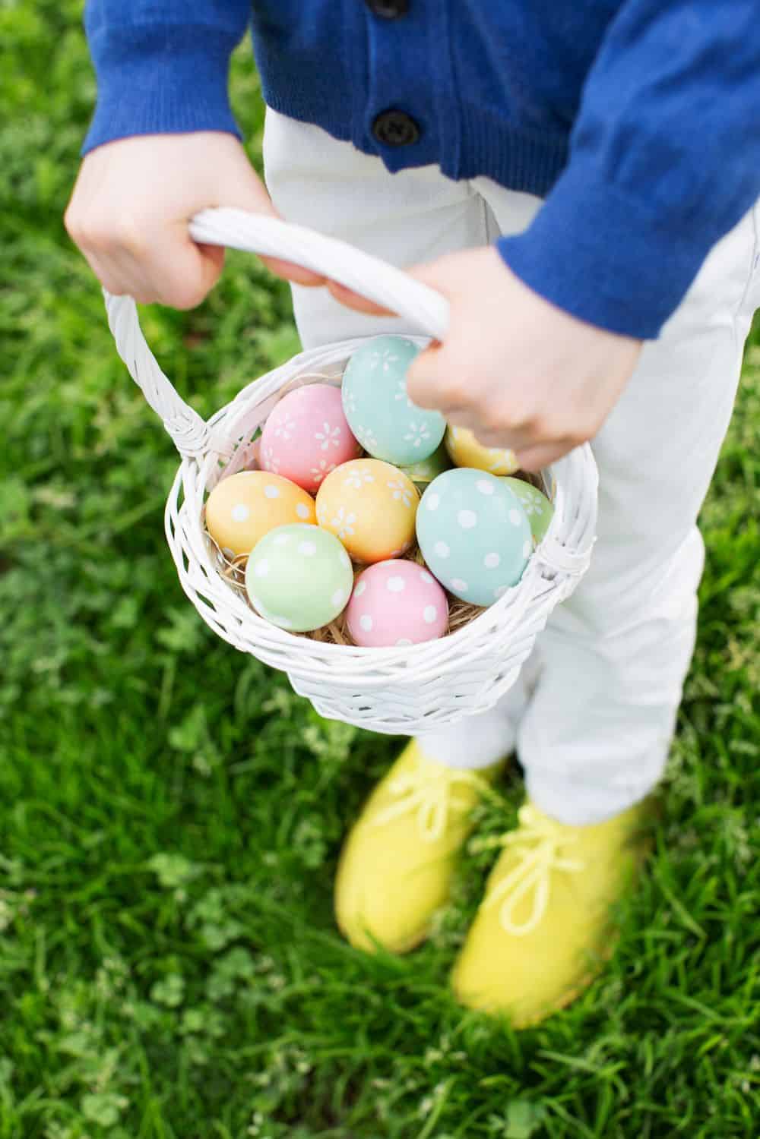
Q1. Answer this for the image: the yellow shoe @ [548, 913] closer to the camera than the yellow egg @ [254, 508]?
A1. No.

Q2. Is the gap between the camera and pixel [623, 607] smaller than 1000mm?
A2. Yes.

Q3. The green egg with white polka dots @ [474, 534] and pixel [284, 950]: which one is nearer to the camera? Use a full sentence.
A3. Between the green egg with white polka dots @ [474, 534] and pixel [284, 950], the one that comes first in depth is the green egg with white polka dots @ [474, 534].

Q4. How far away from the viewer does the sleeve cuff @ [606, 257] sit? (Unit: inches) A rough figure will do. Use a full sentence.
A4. Measured from the camera, the sleeve cuff @ [606, 257] is 22in away.

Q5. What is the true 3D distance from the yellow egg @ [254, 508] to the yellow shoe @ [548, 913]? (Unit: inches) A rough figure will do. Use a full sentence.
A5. The distance of the yellow egg @ [254, 508] from the yellow shoe @ [548, 913] is about 12in.

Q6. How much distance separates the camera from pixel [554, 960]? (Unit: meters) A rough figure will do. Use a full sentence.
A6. In camera coordinates, pixel [554, 960] has a depth of 0.89m.

